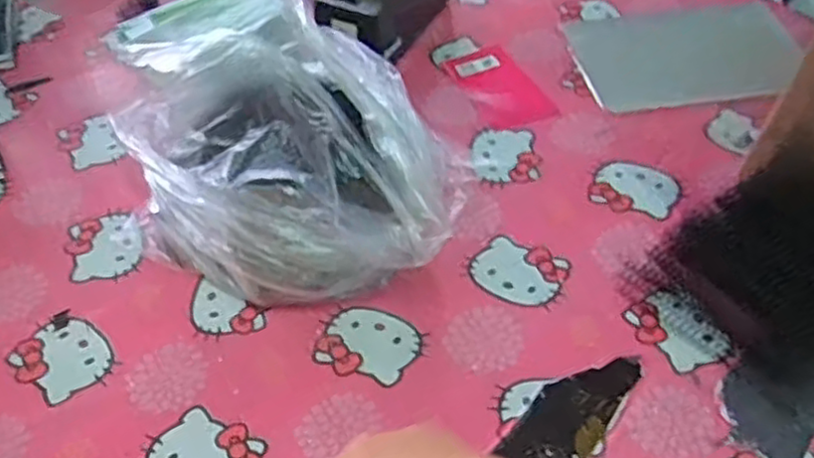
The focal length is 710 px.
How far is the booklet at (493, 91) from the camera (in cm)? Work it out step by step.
Edges: (444, 62), (557, 114)
True span: about 13.9 cm
Span in pixels = sqrt((557 - 444)^2 + (114 - 62)^2) = 124 px
Depth = focal length * true span / span in pixels = 710 * 13.9 / 124 = 79.6 cm
